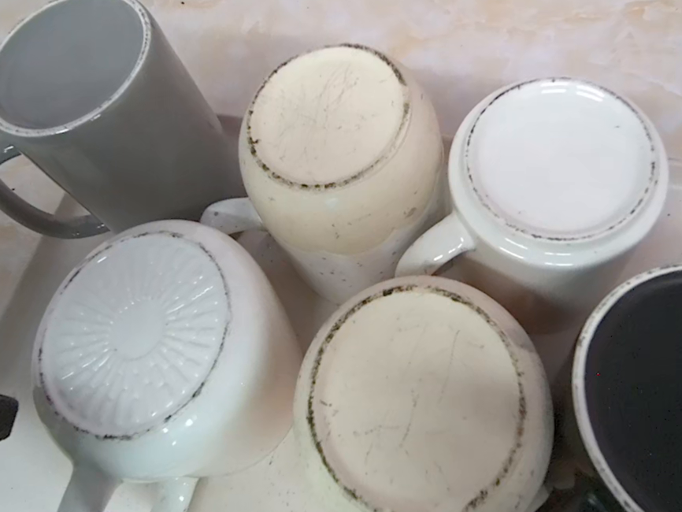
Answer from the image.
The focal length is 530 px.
**Would a coin placed midway between the white mug at (558, 165) and the grey mug at (100, 90) be on the right of the grey mug at (100, 90) in the photo?**
Yes.

**Taking max over x of the image's centre point and the grey mug at (100, 90), which would be picked, the centre or the object?**
The centre.

**A person faces the camera. To push the white mug at (558, 165) toward the cream mug at (338, 131), which way should they slide it, their left or right?**
Right.

